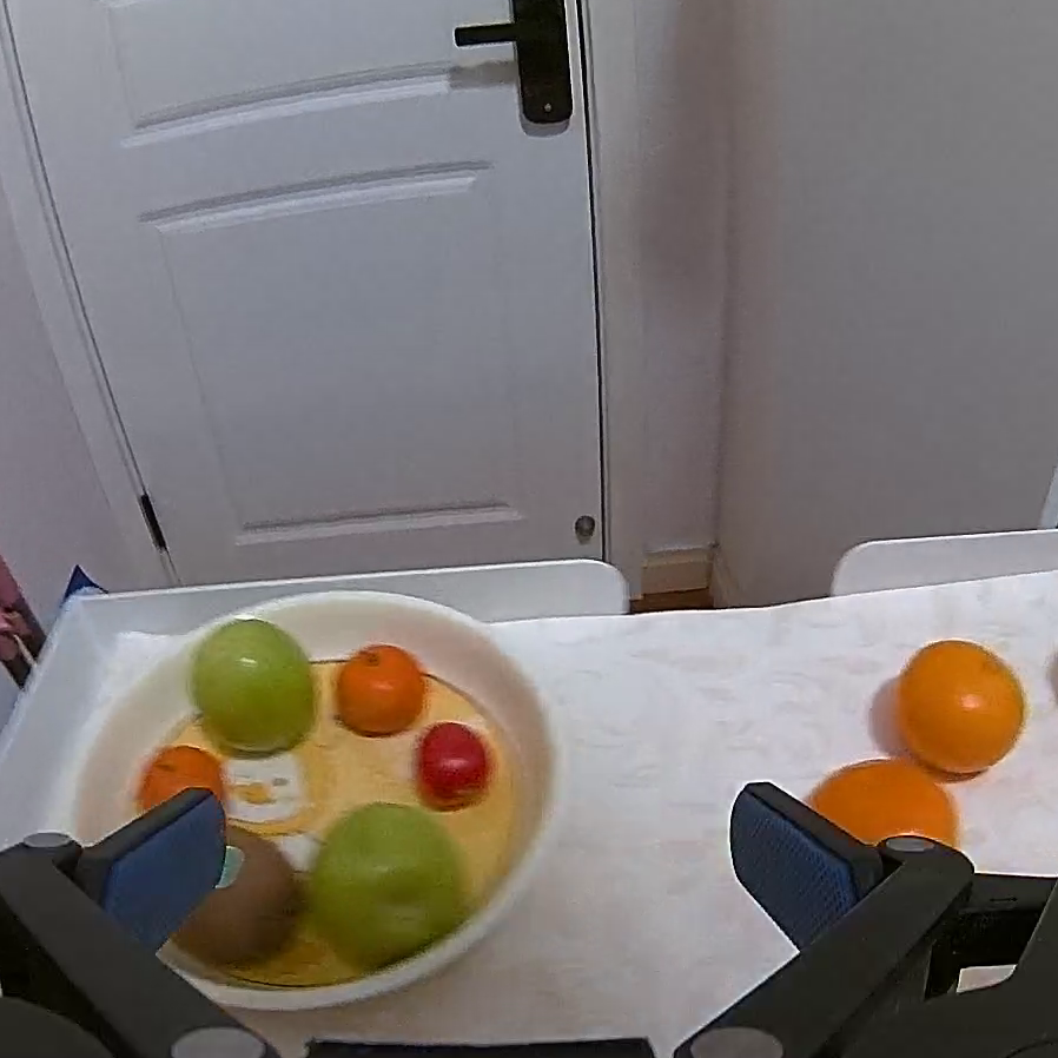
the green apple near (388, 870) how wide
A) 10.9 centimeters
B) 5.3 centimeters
B)

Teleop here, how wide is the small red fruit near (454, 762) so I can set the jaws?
2.7 centimeters

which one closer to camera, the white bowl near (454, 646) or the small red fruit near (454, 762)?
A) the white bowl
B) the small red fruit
B)

